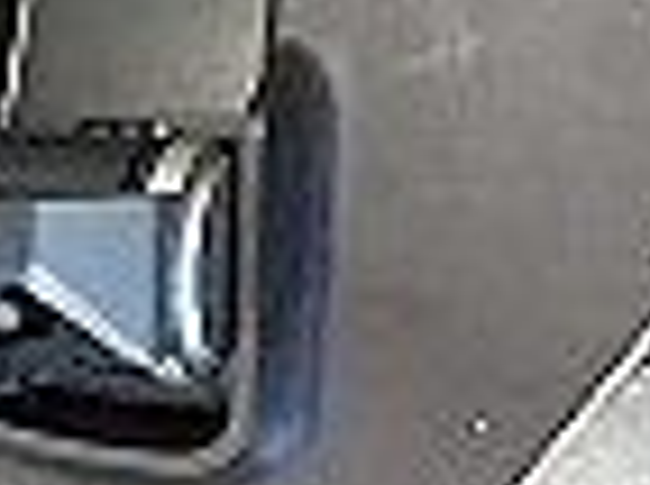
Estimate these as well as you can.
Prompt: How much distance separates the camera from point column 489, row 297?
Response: 40.5 cm

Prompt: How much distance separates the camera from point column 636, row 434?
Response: 69.2 cm

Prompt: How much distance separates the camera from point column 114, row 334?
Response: 32.9 cm

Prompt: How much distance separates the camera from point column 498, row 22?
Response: 41.0 cm

